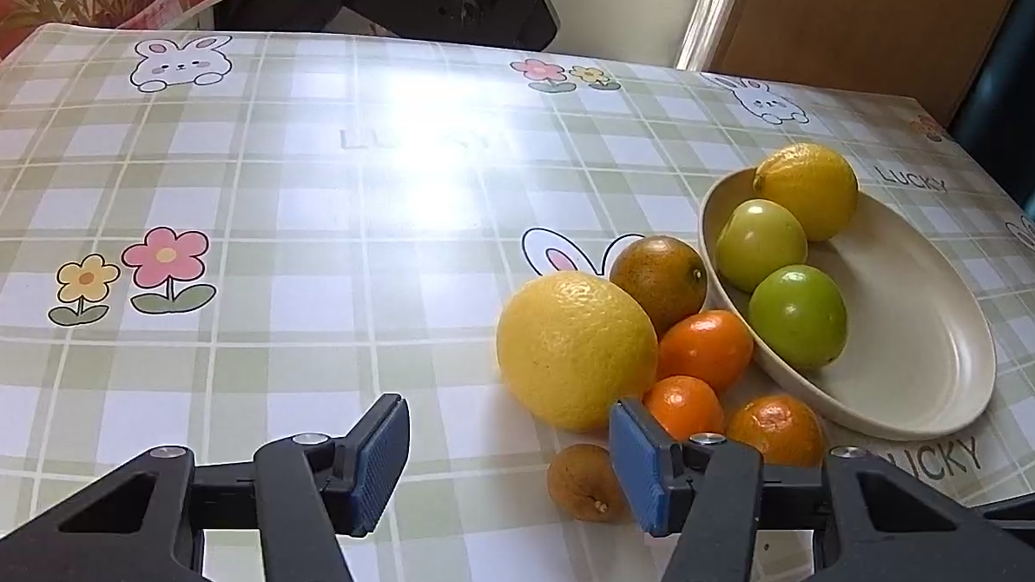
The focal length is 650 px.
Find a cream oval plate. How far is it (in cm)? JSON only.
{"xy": [917, 366], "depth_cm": 29.5}
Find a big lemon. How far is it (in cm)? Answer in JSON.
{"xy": [574, 342], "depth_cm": 21.0}
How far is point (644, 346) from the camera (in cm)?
21.6
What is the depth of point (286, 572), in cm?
6.4
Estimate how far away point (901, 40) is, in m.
0.608
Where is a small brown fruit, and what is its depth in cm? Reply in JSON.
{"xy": [584, 487], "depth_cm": 20.0}
